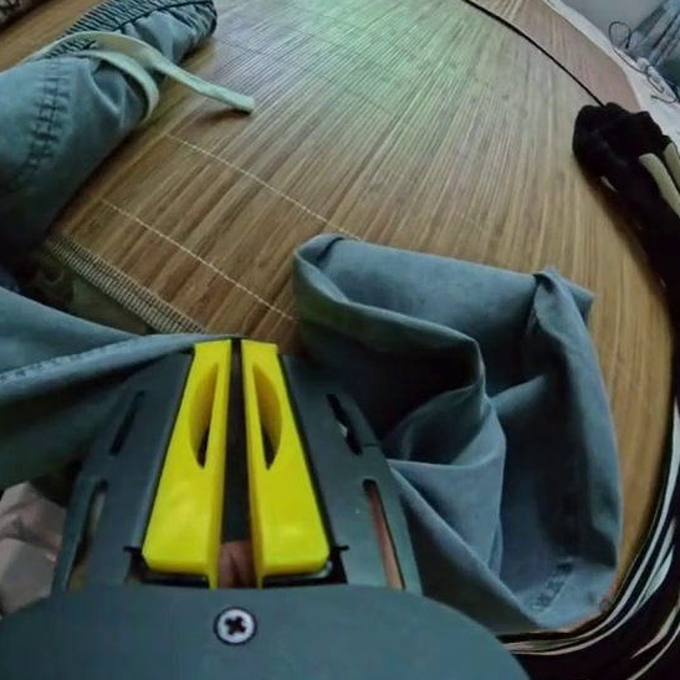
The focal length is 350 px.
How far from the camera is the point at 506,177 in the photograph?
0.333 metres

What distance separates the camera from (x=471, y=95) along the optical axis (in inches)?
14.38

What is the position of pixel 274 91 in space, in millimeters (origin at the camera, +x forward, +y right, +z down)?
(278, -47, -232)

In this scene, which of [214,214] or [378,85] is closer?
[214,214]

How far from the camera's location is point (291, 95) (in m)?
0.282

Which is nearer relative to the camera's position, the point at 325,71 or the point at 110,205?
the point at 110,205

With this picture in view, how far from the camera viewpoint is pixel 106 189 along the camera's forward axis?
20.7 cm

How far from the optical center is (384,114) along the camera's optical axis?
1.005 ft

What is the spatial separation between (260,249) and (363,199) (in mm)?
96

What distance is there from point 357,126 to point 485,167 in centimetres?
13.6

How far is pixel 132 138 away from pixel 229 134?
81mm

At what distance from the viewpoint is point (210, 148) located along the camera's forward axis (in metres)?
0.242

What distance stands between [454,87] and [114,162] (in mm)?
383

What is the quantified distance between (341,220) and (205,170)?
4.26 inches

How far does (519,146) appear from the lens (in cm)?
36.0

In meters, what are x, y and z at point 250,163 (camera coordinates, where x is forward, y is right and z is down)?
(0.248, -0.063, -0.138)

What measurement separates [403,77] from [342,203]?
218mm

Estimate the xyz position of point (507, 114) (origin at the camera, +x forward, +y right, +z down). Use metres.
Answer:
(0.376, 0.227, -0.277)

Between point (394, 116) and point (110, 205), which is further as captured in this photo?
point (394, 116)

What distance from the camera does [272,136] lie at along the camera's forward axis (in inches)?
10.32

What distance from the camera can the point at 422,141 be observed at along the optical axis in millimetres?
309
